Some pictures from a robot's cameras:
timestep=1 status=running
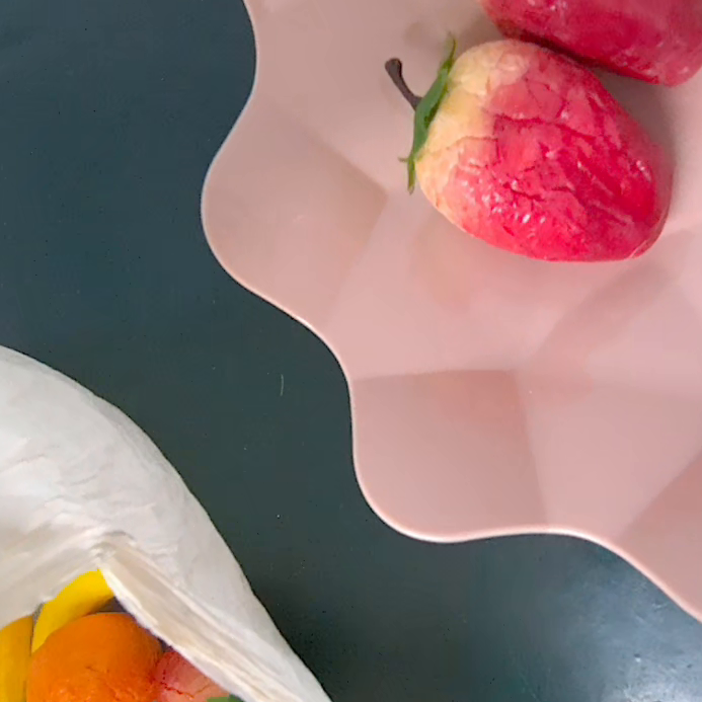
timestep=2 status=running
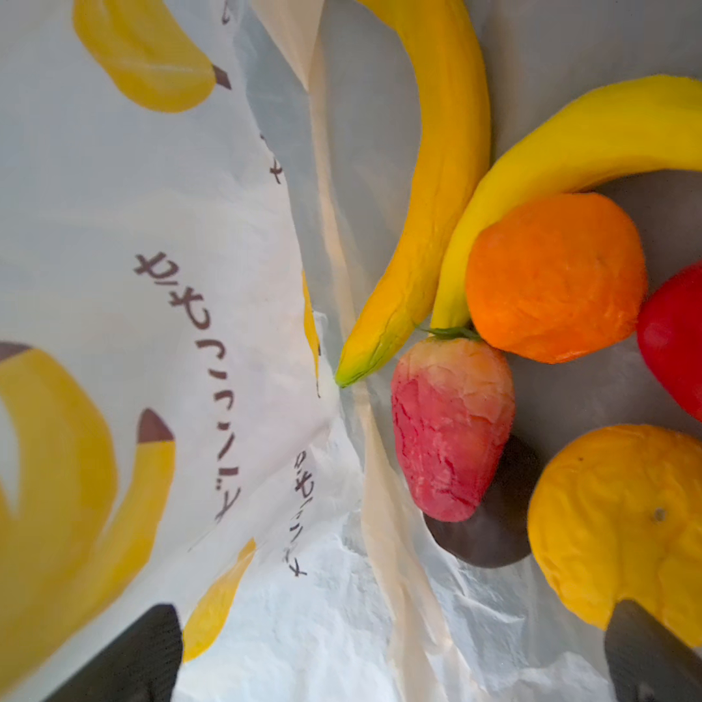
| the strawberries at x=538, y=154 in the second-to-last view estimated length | 3 inches |
